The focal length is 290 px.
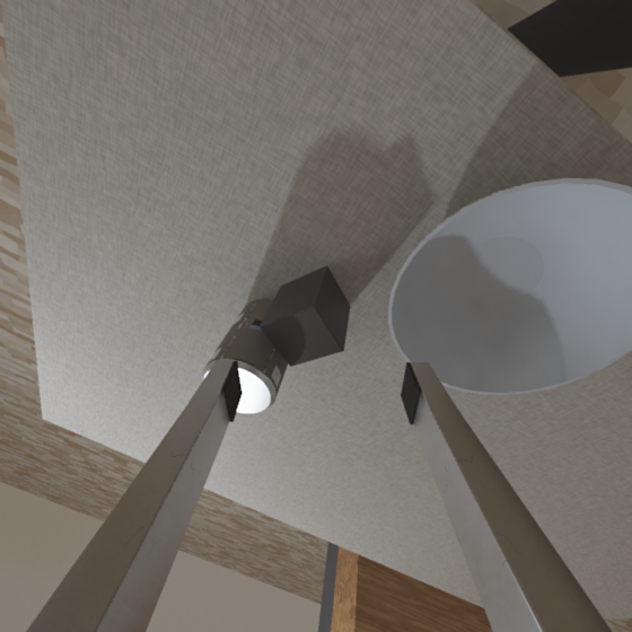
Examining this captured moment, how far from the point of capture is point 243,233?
30.1 cm

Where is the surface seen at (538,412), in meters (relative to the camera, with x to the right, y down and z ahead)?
(0.285, 0.123, 0.375)

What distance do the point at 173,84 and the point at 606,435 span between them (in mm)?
611

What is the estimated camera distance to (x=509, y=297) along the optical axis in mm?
287

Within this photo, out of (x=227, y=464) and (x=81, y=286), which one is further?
(x=227, y=464)

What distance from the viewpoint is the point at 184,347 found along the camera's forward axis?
0.42 metres

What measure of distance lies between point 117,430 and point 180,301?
1.403 feet

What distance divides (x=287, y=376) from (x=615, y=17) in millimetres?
498

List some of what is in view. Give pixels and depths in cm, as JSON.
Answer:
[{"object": "can", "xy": [252, 358], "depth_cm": 26.5}, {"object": "bowl", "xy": [520, 288], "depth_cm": 28.0}, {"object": "block", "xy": [308, 318], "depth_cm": 25.3}]

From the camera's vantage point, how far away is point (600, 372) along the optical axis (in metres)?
0.32

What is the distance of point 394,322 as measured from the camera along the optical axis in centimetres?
26.6

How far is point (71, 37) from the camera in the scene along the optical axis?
23.0 centimetres

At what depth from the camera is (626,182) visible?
0.727ft

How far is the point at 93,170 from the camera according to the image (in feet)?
0.95

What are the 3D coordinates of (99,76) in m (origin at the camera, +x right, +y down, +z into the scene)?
(-0.178, -0.198, 0.242)

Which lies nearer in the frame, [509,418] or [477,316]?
[477,316]

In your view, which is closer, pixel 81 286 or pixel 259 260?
pixel 259 260

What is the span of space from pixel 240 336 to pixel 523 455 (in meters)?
0.44
